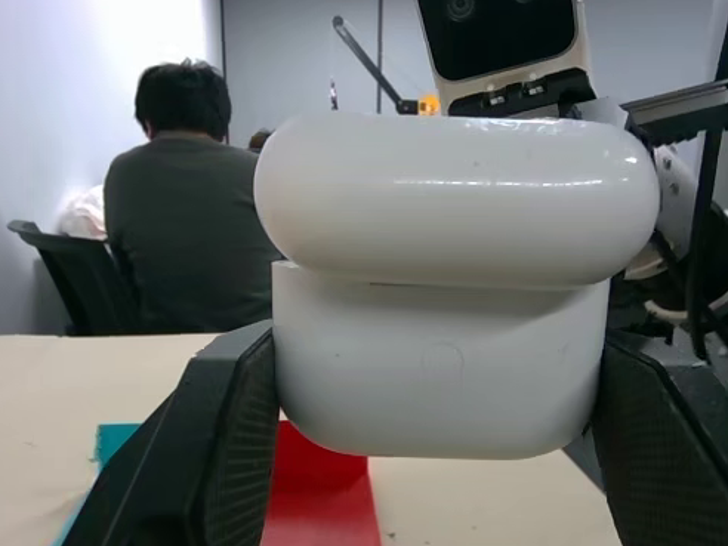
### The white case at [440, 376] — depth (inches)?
3.4

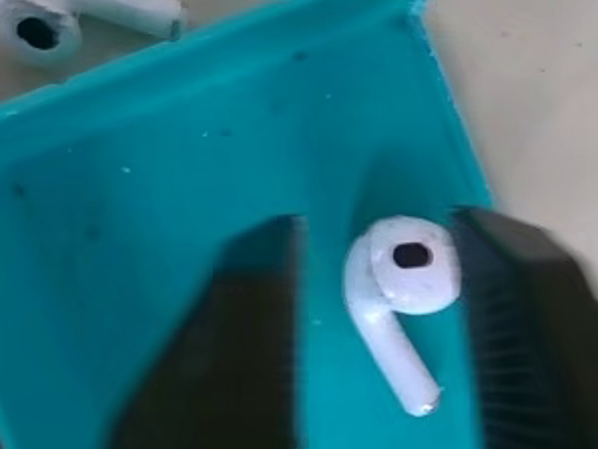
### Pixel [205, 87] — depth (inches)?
5.4

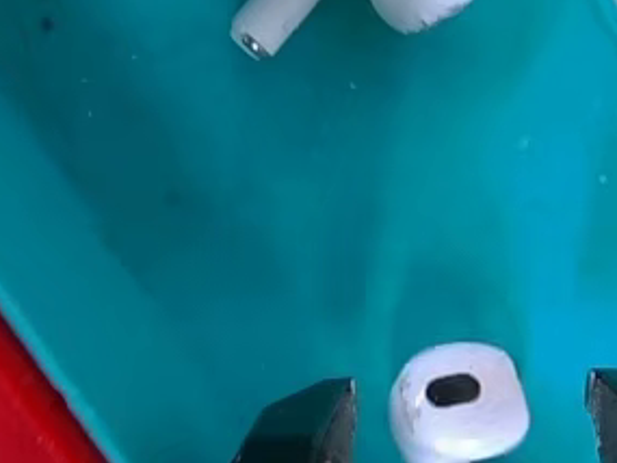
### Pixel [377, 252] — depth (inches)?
5.2

